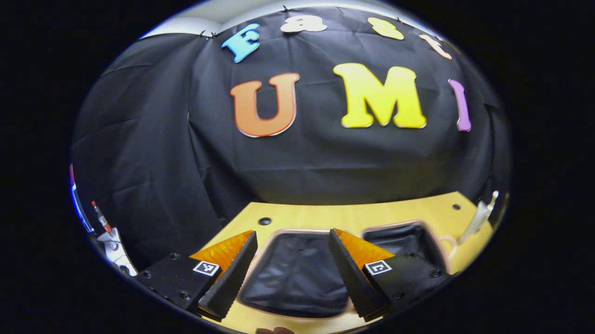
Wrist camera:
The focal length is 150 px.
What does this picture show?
It shows a gripper in front of a wooden board with dark openings, with colourful letters on a black cloth behind.
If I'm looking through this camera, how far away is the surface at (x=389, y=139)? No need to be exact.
The depth is 0.44 m.
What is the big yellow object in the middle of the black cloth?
A letter M
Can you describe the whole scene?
A fisheye view looks past two gripper fingers with orange inner parts and black-and-white markers toward a light wooden board with dark openings. Behind it hangs a wrinkled black cloth with colourful letters on it. The corners of the image are black.
